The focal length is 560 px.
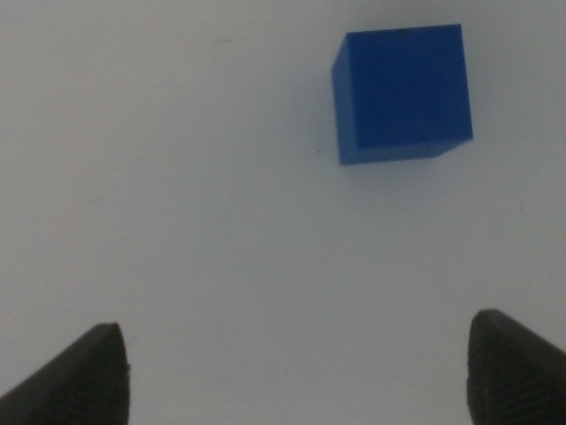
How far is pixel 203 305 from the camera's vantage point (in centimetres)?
28.0

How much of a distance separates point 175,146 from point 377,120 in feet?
0.344

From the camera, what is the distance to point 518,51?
299 mm

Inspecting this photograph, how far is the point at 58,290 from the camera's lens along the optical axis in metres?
0.276

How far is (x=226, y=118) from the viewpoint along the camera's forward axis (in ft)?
0.943

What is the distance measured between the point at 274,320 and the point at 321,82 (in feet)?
0.409

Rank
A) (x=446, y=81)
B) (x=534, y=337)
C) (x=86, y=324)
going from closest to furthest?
(x=534, y=337)
(x=446, y=81)
(x=86, y=324)

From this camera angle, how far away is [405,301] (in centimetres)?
28.7

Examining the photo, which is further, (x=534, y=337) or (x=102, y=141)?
(x=102, y=141)

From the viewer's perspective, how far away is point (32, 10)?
11.22 inches

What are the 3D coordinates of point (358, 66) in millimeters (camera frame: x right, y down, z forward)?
(32, -63, 241)

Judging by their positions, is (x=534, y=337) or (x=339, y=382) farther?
(x=339, y=382)

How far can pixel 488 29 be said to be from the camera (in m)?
0.299

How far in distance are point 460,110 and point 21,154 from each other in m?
0.209

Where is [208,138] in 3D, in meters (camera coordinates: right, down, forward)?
(-0.038, -0.038, 0.286)

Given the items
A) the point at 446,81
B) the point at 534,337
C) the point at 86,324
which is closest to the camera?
the point at 534,337

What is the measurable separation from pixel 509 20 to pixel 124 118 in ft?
0.683

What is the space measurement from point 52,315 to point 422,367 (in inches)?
7.33

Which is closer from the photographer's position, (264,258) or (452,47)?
(452,47)

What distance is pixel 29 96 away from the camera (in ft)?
0.923

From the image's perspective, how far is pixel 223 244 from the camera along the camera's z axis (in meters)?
0.283

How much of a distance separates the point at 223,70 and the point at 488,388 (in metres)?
0.221

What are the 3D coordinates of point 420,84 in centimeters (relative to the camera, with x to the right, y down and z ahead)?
(5.9, -5.5, 24.1)
